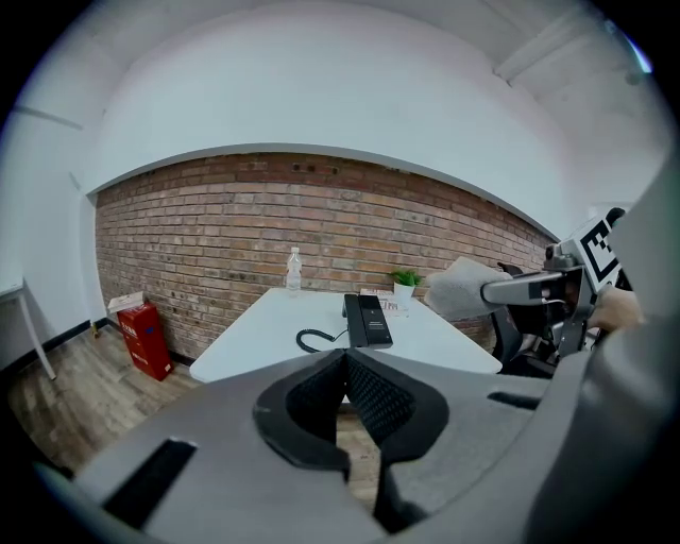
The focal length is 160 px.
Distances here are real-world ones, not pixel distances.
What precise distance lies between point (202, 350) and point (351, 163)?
1.529 meters

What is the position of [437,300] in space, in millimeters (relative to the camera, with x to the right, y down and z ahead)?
(136, 41, 205)

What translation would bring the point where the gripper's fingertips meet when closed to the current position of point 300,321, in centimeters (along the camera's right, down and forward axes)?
(-14.6, 11.9, 41.3)

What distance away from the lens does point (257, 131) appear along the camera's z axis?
53.2cm

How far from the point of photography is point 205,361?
269mm

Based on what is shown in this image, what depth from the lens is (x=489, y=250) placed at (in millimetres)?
886

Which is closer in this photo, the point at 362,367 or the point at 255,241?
the point at 362,367

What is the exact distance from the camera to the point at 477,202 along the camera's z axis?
81.4cm

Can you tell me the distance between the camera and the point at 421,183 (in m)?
0.772

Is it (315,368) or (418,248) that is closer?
(315,368)

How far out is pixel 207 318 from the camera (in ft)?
2.691

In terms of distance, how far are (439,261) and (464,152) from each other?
636mm

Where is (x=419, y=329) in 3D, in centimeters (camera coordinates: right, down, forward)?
(28.3, 21.4, 52.8)

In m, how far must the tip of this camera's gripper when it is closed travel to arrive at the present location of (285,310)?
0.531

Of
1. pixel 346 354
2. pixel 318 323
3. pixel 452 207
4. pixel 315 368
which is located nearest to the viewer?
pixel 315 368

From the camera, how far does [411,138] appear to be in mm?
587

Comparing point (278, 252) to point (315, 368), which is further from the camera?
point (278, 252)

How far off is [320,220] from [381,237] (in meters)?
0.328

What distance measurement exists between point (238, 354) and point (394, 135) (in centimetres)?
98.8

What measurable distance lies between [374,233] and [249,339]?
71.1 centimetres

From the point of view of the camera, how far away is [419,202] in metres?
0.793

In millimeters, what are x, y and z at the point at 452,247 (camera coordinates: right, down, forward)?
(676, -146, 858)

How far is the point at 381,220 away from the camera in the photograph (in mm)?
797

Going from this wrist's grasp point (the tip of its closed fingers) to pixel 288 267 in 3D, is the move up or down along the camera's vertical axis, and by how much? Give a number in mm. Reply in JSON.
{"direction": "up", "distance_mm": 69}

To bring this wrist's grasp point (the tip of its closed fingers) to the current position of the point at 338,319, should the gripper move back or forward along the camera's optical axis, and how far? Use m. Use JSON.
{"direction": "forward", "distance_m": 0.463}

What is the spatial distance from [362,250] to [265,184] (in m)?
0.609

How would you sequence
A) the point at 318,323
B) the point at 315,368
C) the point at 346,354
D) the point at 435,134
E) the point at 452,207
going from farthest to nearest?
1. the point at 452,207
2. the point at 435,134
3. the point at 318,323
4. the point at 346,354
5. the point at 315,368
